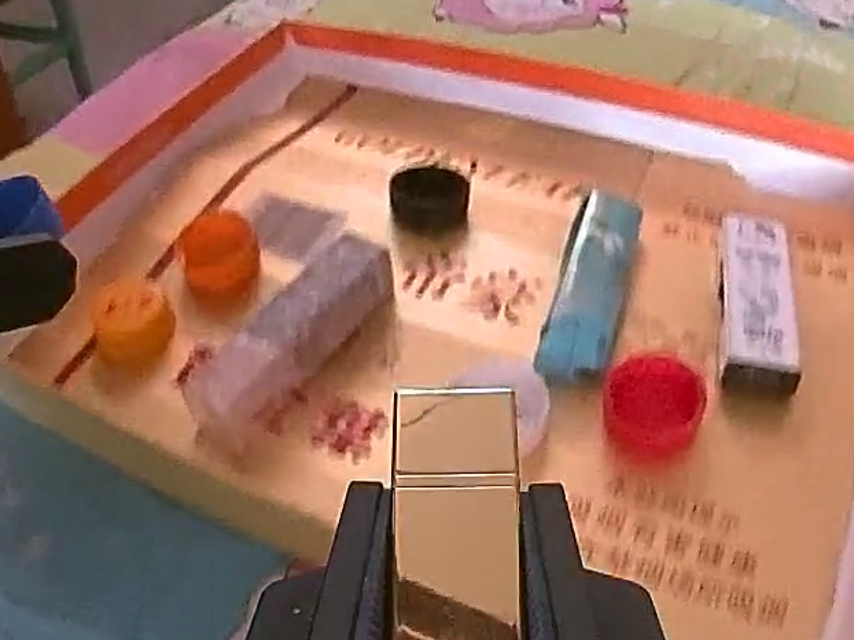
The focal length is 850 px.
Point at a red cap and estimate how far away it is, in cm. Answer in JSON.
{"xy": [650, 398], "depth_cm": 24.3}
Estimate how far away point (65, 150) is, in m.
0.376
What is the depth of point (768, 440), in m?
0.241
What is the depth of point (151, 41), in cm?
195.4
